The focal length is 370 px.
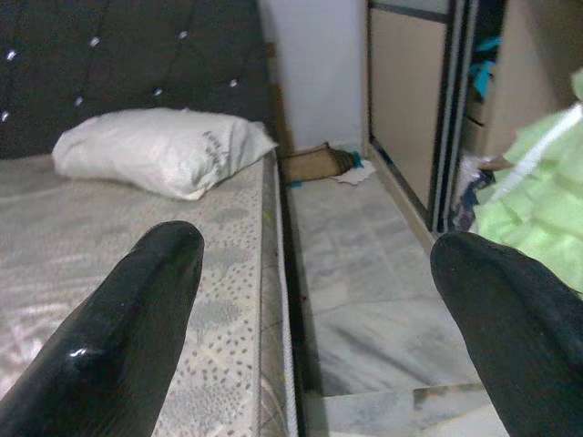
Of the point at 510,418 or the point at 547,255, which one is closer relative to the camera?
the point at 510,418

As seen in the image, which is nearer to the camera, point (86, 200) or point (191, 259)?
point (191, 259)

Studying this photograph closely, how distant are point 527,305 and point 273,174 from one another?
1050mm

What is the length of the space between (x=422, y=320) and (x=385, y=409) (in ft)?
0.927

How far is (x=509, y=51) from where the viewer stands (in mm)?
934

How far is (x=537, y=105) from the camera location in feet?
3.314

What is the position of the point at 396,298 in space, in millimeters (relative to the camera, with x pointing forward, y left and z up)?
(1118, -310, -240)

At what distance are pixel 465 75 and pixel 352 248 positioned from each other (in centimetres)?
65.8

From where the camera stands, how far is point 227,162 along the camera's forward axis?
101.0cm

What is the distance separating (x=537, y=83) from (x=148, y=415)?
119.9 centimetres

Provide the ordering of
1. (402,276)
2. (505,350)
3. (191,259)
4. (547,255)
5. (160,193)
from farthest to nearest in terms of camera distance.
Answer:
(402,276) → (160,193) → (547,255) → (191,259) → (505,350)

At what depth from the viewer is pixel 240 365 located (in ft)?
1.679

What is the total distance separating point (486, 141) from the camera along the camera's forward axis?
3.496 feet

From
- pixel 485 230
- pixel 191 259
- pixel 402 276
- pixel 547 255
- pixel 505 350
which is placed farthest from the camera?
pixel 402 276

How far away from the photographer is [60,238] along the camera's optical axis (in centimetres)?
86.5

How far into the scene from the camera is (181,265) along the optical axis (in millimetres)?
86

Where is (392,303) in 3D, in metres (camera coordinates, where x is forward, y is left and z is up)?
(1.103, -0.292, -0.253)

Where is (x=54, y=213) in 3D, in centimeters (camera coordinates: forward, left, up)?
(98.6, 64.0, 1.3)

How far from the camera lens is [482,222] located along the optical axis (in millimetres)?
850

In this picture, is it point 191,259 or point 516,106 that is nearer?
point 191,259

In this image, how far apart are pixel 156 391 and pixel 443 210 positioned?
1204mm

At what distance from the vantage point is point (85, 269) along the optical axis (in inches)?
29.36

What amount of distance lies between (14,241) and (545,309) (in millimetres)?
1087
